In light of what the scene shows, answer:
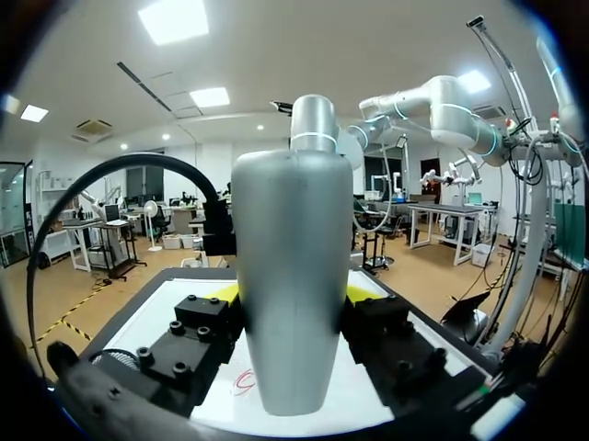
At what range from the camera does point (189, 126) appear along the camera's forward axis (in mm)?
3458

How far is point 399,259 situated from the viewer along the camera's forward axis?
8.222ft

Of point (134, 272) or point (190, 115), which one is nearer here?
point (134, 272)

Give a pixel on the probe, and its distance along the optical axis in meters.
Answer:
(292, 275), 0.074 meters

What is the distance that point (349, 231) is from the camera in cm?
8.4

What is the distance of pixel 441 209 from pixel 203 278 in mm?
3081

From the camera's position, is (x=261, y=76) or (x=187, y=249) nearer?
(x=261, y=76)

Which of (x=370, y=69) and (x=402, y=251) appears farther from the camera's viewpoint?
(x=402, y=251)

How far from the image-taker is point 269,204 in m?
0.072

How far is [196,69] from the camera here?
1.716 m

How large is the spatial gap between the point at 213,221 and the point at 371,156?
573.4 cm

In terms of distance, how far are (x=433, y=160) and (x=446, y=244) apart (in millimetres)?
3228

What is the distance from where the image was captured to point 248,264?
0.259 ft

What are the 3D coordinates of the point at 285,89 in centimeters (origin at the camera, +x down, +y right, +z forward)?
(-200.3, -13.6, 264.3)

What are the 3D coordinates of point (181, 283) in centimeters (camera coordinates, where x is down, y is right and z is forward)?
(19.7, -32.1, 46.3)

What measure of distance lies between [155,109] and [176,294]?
11.808ft

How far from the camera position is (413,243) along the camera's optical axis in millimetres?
2879

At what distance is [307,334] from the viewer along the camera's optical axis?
0.077 metres
